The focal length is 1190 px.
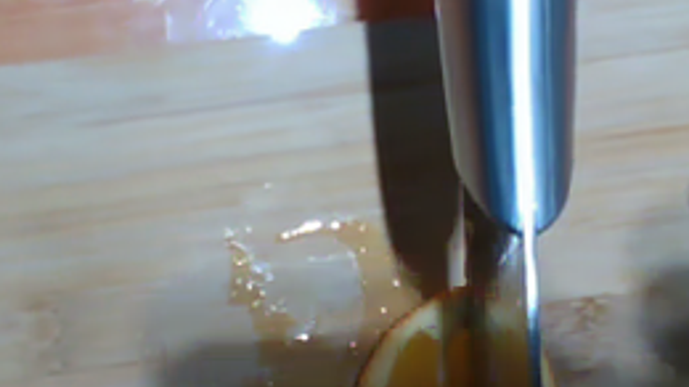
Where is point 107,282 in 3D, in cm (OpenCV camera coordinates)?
(-5.6, 2.1, 28.1)

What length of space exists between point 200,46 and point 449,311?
0.086m

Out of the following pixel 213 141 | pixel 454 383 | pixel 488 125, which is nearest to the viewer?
pixel 488 125

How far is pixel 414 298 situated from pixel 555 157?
101 mm

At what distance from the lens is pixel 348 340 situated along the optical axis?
0.938ft

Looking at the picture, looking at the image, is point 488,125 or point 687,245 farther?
point 687,245

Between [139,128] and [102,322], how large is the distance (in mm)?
46

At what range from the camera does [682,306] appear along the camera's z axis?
0.294 m

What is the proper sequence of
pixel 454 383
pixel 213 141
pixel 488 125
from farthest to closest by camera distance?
1. pixel 213 141
2. pixel 454 383
3. pixel 488 125

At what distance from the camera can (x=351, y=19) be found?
30.2 cm

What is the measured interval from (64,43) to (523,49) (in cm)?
14.6

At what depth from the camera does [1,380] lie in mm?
278

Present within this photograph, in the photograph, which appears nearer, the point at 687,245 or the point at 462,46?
the point at 462,46

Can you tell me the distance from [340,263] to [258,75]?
0.049 meters

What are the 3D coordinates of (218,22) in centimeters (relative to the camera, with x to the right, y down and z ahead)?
(-3.2, -4.3, 30.0)

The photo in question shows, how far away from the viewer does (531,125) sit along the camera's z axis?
0.627 ft

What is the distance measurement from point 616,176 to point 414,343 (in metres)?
0.070

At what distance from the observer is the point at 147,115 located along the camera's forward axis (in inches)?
11.12

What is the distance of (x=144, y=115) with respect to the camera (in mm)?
282

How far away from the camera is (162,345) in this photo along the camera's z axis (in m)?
0.282

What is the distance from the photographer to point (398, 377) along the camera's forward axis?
0.855 feet

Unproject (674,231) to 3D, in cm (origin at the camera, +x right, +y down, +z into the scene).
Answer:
(8.0, 0.9, 29.4)
